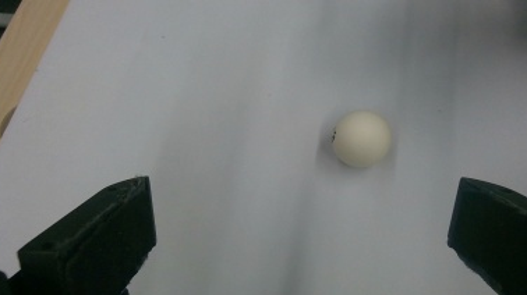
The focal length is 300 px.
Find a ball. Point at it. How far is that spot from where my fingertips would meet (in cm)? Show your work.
Where the fingertips would meet: pixel (300, 187), depth ≈ 11.4 cm
Ball: pixel (359, 137), depth ≈ 19.7 cm
Forward = object depth − fingertip depth = 19.7 − 11.4 = 8.3 cm
Right of the fingertips ≈ 4.5 cm
Down from the fingertips ≈ -2.7 cm
Distance = √(forward² + right² + down²) = √(8.3² + 4.5² + (-2.7)²) = 9.8 cm
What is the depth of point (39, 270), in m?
0.053
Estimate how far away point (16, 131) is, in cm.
28.3
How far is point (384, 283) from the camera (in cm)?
20.1
